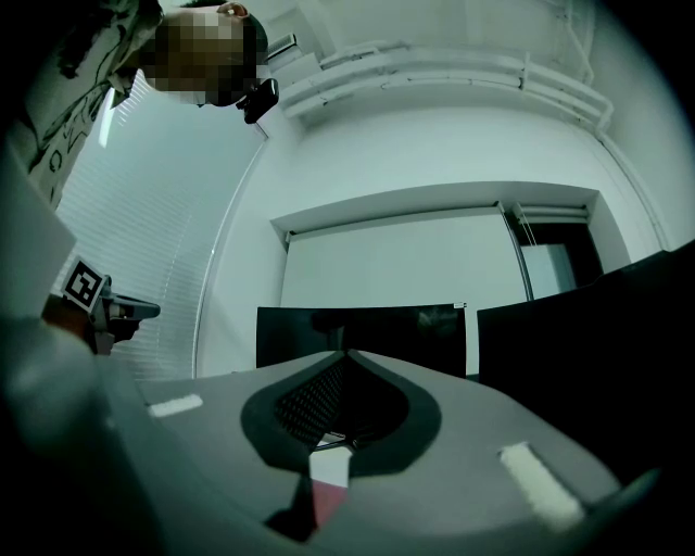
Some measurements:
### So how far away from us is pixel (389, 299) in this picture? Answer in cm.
71.1

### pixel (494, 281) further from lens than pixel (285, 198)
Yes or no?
no

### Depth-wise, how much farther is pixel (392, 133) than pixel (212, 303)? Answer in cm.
30.1

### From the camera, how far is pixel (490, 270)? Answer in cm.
59.2

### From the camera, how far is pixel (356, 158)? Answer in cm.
87.3

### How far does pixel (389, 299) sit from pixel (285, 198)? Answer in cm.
86.5

